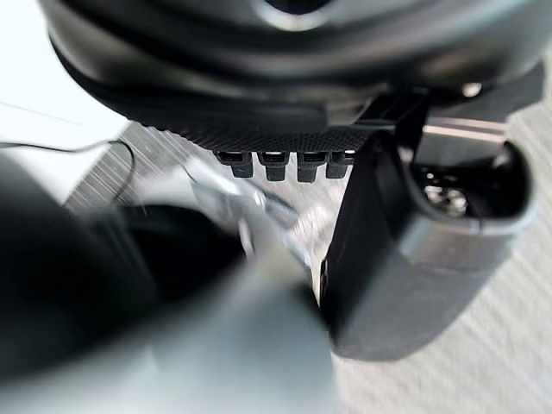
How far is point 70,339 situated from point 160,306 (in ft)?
0.072

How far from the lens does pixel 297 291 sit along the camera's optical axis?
0.101 meters

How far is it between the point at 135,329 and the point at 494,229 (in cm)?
8.4

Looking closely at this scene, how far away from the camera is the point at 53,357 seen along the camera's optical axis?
0.206ft

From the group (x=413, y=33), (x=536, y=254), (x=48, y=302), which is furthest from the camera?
(x=536, y=254)

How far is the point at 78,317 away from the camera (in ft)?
0.225

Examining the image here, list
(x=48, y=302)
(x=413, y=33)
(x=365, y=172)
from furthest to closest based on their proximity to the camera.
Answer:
(x=48, y=302) > (x=365, y=172) > (x=413, y=33)

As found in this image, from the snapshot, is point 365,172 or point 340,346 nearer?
point 365,172

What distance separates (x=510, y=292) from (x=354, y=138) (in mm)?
896

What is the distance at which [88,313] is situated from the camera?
71mm

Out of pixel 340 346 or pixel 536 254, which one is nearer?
pixel 340 346

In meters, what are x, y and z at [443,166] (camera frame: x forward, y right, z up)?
(0.048, 0.029, 0.010)

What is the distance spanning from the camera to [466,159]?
47 mm

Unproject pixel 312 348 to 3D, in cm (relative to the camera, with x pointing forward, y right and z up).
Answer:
(8.0, 0.8, -4.1)

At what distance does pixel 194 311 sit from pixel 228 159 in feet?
0.195

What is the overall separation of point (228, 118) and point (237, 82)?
0.038 ft

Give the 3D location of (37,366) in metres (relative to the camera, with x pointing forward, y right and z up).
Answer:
(0.063, -0.063, -0.037)

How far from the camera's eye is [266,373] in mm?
72

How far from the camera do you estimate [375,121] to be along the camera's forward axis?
0.055m

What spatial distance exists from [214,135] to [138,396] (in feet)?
0.227

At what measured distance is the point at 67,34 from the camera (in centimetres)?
4.4

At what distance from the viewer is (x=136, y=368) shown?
0.062m

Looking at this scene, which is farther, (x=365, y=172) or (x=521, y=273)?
(x=521, y=273)
